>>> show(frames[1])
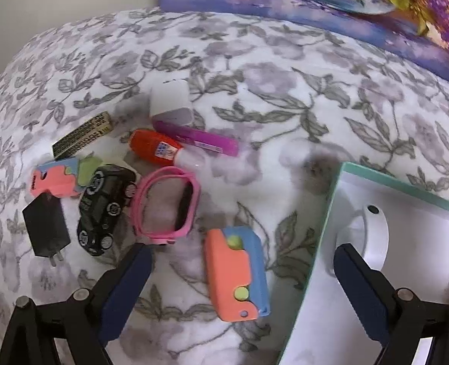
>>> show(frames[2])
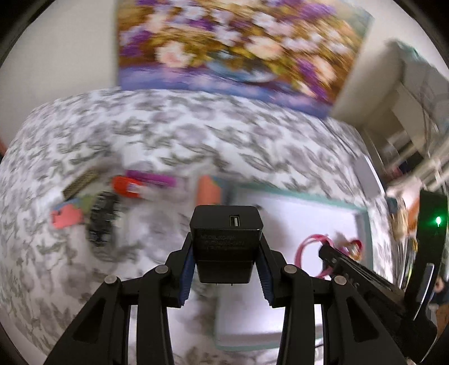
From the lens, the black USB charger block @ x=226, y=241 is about 3.8 in away.
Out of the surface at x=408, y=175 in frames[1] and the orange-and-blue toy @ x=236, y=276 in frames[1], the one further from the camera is the surface at x=408, y=175 in frames[1].
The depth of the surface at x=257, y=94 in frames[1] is 9.4 in.
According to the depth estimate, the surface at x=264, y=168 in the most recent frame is 11.7 in from the camera.
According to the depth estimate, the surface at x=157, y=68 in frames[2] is 12.3 in from the camera.
